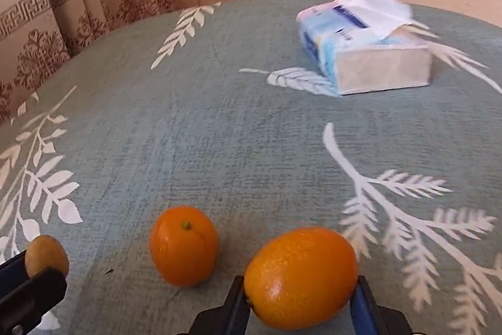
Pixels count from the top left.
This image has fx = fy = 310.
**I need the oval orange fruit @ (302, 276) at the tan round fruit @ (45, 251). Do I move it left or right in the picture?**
left

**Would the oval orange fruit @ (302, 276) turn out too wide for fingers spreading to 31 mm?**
yes

